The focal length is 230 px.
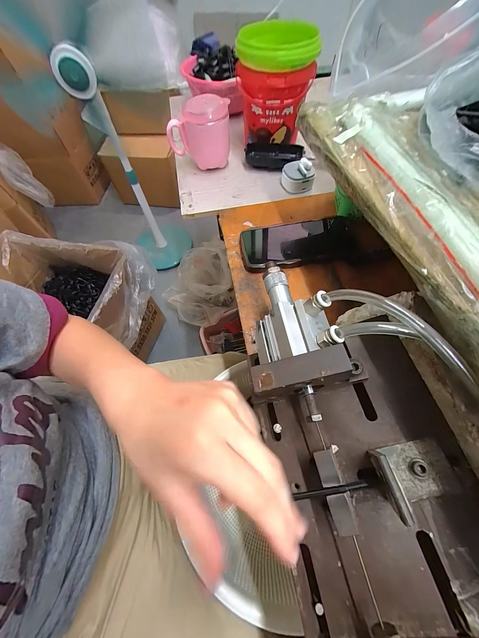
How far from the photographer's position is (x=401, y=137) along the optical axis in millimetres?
221

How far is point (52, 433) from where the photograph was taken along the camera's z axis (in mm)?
228

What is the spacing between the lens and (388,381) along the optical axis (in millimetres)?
211

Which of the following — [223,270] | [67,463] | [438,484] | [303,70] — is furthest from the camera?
[223,270]

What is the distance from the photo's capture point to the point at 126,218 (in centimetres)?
150.0

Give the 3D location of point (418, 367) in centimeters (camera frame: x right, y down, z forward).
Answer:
(16.5, 4.5, 21.7)

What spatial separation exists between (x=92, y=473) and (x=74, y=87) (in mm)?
1011

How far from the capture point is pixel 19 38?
61.5 cm

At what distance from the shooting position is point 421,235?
0.543 ft

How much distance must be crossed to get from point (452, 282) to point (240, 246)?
0.263 metres

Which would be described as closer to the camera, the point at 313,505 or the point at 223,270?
the point at 313,505

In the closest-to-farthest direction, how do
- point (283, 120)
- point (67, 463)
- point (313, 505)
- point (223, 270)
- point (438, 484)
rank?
point (438, 484) < point (313, 505) < point (67, 463) < point (283, 120) < point (223, 270)

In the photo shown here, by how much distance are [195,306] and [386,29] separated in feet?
2.992

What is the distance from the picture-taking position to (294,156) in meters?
0.451

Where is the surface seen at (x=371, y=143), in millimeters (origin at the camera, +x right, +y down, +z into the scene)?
(122, -162, 217)

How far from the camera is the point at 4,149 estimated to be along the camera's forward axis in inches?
44.31

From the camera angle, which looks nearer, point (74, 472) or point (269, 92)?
point (74, 472)

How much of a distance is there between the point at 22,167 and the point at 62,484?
157.8 cm

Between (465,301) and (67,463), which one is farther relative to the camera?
(67,463)

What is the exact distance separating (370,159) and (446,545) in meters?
0.303

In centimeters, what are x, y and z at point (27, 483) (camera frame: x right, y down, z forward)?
(-16.3, 12.7, 18.1)

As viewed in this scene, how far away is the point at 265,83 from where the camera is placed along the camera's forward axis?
376 millimetres

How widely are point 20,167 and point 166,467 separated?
1.677 m
